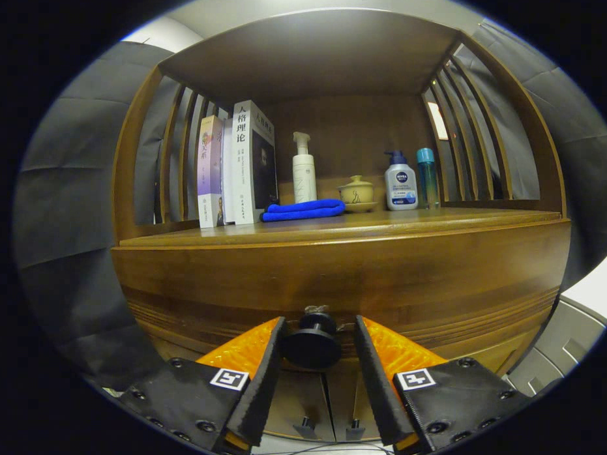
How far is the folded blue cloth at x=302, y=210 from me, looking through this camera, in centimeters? 34.8
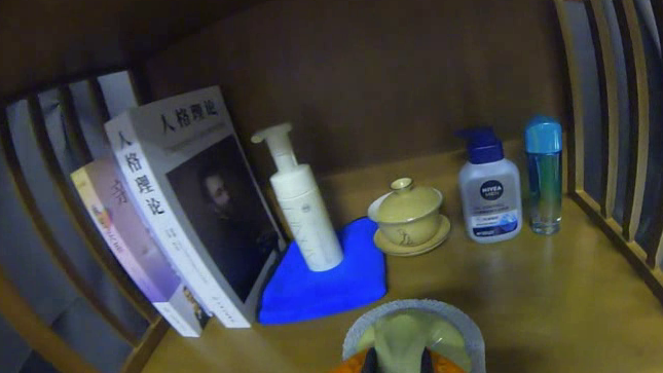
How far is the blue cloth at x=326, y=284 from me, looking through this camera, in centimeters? 31.6
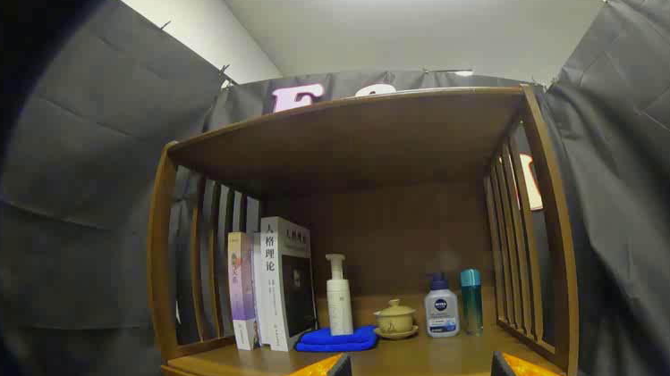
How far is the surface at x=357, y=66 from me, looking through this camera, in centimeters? 297.4
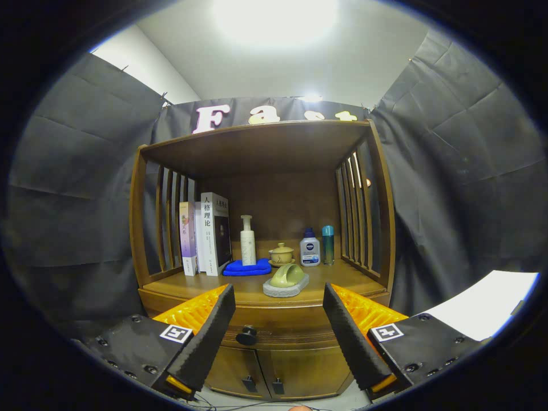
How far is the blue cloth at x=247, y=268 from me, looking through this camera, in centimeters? 48.6
